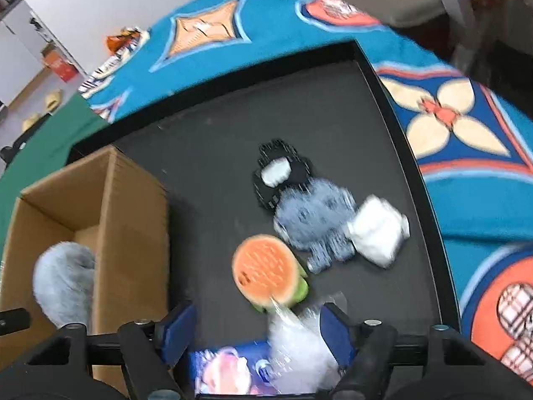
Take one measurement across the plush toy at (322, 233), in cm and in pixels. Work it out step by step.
Physical size ≈ 5.6 cm
Opposite edges: (304, 191), (332, 256)
Apparent size = sqrt((332 - 304)^2 + (256 - 191)^2) = 71 px
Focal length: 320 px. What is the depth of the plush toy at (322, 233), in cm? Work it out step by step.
Depth = focal length * physical size / apparent size = 320 * 5.6 / 71 = 25.2 cm
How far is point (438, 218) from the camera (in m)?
0.224
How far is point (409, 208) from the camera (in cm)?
23.5
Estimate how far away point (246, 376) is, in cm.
20.5
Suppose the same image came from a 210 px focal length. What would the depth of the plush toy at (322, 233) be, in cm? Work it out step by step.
Depth = focal length * physical size / apparent size = 210 * 5.6 / 71 = 16.6 cm
